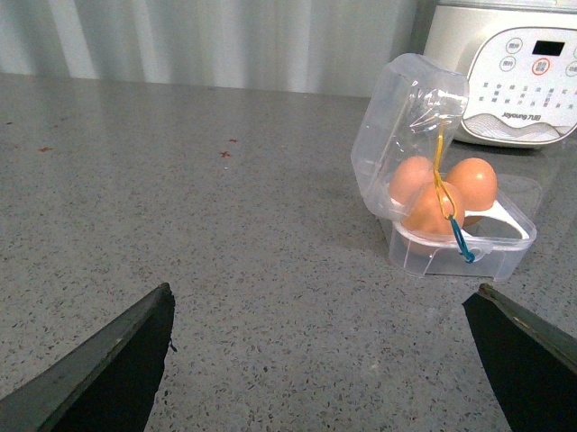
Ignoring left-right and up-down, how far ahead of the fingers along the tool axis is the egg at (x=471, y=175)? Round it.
approx. 7 inches
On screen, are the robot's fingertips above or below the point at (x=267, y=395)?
above
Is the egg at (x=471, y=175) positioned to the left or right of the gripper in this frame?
right
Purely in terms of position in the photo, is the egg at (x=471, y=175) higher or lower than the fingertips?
higher
